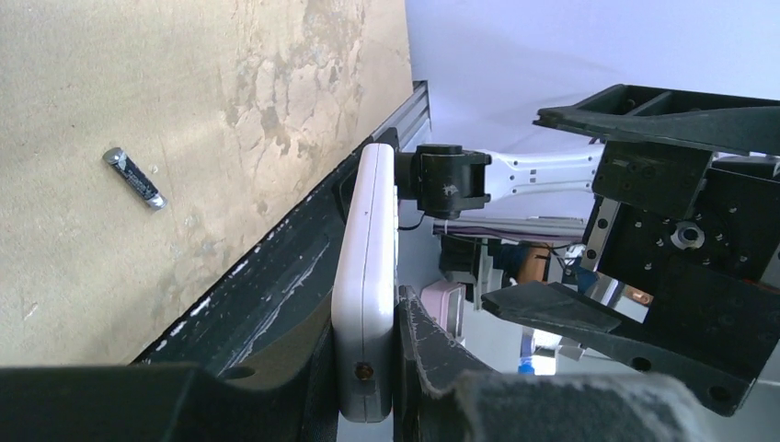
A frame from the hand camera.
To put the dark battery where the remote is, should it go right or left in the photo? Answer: right
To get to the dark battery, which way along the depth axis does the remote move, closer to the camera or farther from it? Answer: farther
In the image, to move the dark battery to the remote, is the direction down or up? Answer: down
